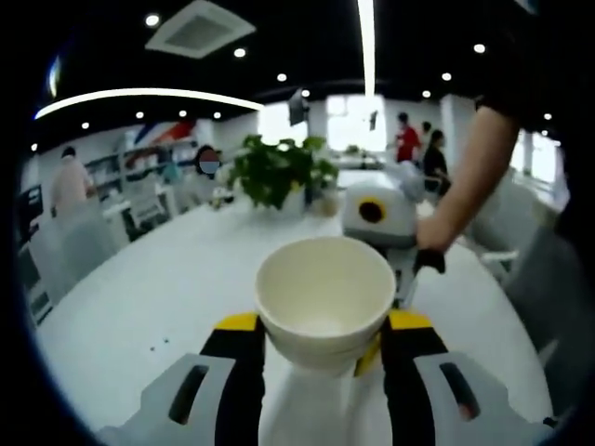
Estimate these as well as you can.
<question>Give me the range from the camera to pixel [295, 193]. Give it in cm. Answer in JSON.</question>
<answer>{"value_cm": 65.6}</answer>
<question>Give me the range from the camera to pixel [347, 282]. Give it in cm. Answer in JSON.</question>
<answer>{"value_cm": 12.2}</answer>
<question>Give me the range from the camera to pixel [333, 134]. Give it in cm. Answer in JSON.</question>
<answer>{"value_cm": 475.9}</answer>
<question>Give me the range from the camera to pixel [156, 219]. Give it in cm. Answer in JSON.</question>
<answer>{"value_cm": 194.4}</answer>
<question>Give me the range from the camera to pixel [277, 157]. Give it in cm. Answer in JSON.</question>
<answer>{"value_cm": 53.1}</answer>
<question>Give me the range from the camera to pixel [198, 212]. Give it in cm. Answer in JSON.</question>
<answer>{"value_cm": 86.6}</answer>
